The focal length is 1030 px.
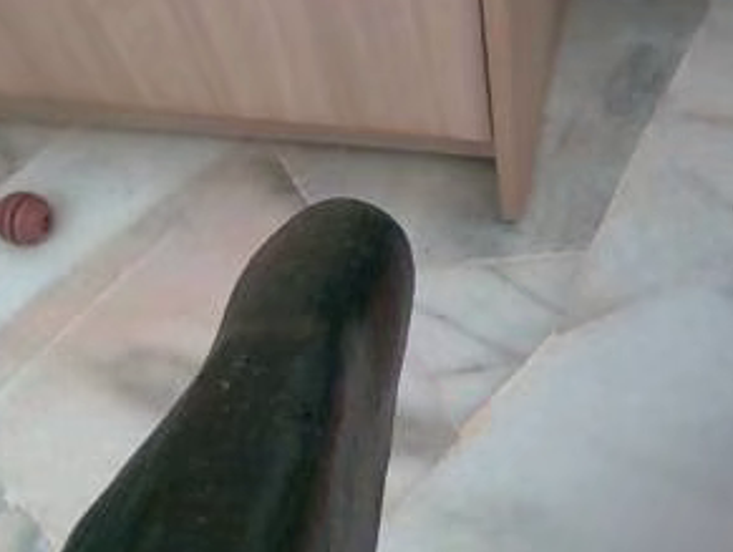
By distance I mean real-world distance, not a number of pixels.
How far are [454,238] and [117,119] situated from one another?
274 millimetres

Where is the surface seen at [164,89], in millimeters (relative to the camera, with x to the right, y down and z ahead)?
(-136, -129, 727)

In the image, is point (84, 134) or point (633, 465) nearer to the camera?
point (633, 465)

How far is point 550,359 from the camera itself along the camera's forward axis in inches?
27.31

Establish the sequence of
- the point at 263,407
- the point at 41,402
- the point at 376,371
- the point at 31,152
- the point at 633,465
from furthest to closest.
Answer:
the point at 31,152, the point at 41,402, the point at 633,465, the point at 376,371, the point at 263,407

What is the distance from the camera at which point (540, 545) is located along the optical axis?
2.052 ft

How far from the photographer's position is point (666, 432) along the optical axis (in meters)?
0.65

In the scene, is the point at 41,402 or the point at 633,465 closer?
the point at 633,465

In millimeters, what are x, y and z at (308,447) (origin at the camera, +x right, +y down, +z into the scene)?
(-4, 11, 67)

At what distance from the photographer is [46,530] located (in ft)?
2.26

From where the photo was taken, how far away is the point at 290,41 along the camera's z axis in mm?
652

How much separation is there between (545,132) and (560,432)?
10.23 inches

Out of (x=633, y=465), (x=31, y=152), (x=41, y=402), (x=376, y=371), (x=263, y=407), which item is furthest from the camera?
(x=31, y=152)

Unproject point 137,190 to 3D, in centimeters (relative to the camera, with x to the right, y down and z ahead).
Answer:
(-17.6, -6.8, 83.3)

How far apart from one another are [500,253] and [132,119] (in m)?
0.29

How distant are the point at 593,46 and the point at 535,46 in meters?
0.16

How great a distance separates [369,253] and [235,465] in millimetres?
35

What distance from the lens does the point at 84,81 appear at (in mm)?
745

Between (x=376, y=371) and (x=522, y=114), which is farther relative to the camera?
(x=522, y=114)

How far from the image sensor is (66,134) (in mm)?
877

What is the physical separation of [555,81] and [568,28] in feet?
0.21

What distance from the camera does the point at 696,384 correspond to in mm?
664

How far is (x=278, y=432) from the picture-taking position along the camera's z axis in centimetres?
6.7
